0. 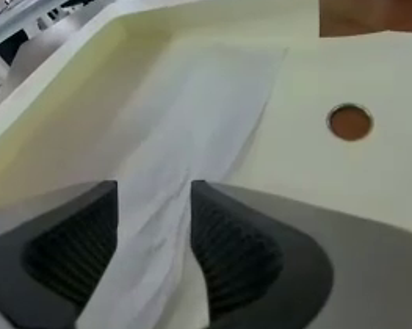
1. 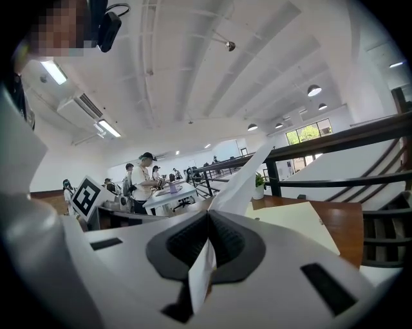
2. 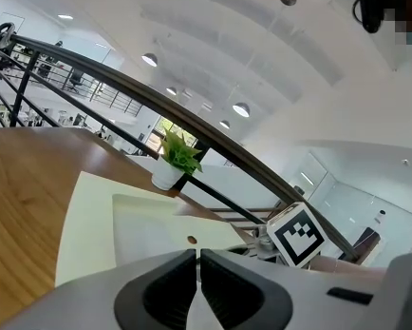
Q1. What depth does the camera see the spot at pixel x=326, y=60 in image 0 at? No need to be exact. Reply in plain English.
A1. It's roughly 7 inches from the lens.

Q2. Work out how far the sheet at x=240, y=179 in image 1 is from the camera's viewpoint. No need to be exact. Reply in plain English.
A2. About 5 inches.

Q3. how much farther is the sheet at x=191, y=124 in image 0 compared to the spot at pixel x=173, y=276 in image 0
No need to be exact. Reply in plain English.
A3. 2 inches farther.

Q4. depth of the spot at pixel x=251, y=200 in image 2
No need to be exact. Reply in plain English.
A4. Looks like 84 inches.

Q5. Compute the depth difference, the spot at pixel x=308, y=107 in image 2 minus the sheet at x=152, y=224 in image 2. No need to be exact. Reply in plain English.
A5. 105 inches more distance.

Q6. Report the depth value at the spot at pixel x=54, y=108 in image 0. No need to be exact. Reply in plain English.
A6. Maybe 7 inches.

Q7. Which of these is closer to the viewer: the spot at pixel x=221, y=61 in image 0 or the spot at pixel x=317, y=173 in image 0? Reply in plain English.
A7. The spot at pixel x=317, y=173 in image 0 is in front.

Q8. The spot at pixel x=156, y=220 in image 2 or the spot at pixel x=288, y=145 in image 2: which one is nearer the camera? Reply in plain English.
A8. The spot at pixel x=156, y=220 in image 2 is closer.

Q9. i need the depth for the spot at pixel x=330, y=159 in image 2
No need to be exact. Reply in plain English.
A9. It's about 115 inches away.

